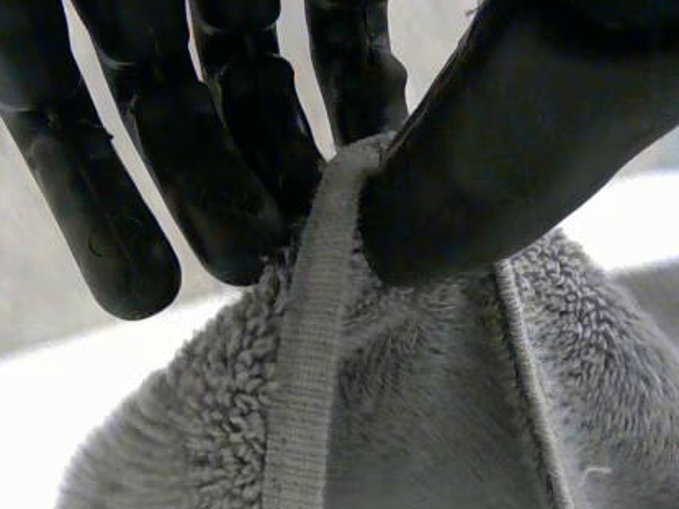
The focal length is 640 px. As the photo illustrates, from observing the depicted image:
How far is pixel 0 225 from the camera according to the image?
1.872 feet

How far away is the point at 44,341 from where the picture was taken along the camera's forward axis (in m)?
0.60

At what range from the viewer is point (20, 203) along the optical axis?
57.6 centimetres

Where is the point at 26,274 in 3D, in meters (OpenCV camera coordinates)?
(-0.288, 0.018, 0.585)

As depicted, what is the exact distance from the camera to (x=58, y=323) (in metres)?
0.60

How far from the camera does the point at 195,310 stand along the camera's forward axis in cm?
63.7

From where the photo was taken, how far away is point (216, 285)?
0.67 m

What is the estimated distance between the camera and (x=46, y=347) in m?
0.60

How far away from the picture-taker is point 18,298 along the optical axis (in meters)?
0.58

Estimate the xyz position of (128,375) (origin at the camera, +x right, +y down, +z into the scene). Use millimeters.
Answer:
(-169, 97, 505)

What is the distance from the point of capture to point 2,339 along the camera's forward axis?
58.1 centimetres
